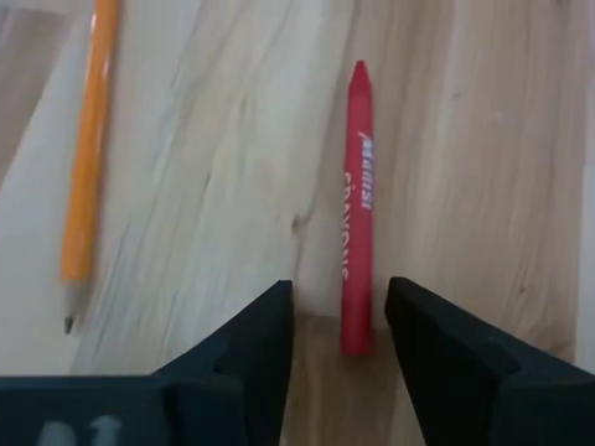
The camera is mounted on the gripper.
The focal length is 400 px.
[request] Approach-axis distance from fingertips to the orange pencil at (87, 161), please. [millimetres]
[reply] 19
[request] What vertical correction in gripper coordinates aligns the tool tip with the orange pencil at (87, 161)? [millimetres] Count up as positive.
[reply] 33
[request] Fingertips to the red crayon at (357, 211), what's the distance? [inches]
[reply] 0.9
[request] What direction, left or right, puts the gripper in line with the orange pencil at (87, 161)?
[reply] left
